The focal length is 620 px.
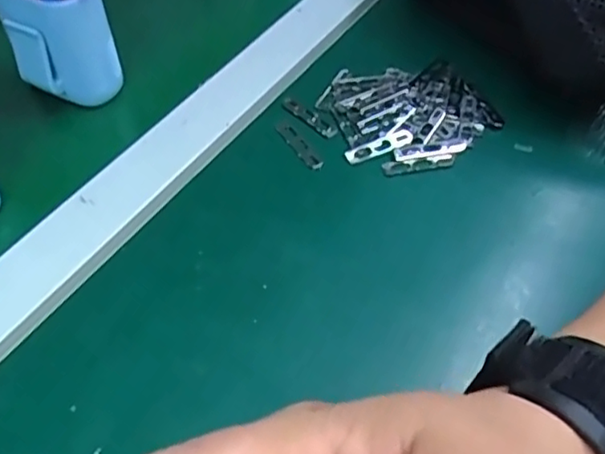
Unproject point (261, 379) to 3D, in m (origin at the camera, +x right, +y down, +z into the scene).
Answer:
(-0.018, 0.068, 0.280)

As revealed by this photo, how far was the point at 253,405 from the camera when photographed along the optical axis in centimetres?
27.2

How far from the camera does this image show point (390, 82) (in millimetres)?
411

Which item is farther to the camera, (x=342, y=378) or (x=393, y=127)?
(x=393, y=127)

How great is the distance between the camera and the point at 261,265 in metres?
0.322

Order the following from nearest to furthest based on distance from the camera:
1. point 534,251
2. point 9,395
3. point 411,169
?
1. point 9,395
2. point 534,251
3. point 411,169

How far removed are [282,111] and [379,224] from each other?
4.13 inches

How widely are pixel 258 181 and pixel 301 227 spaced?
0.041 meters

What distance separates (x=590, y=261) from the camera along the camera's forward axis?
327 mm

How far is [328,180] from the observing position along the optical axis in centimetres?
35.9

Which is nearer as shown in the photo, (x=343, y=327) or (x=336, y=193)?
(x=343, y=327)

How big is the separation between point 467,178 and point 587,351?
188 millimetres

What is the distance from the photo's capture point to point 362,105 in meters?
0.396

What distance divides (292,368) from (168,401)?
0.056 m

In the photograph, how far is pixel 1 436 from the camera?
265mm

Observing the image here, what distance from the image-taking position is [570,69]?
1.197 feet

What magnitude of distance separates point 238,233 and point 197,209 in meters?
0.029

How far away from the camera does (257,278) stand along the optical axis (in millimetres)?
316

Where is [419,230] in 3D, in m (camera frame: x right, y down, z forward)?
(0.064, 0.002, 0.340)

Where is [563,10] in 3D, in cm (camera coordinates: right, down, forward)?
(14.8, -12.2, 35.3)

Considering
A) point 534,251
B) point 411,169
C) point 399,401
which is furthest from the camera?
point 411,169

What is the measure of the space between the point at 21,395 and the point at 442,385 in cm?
18.8

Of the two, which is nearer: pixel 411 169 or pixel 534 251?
pixel 534 251
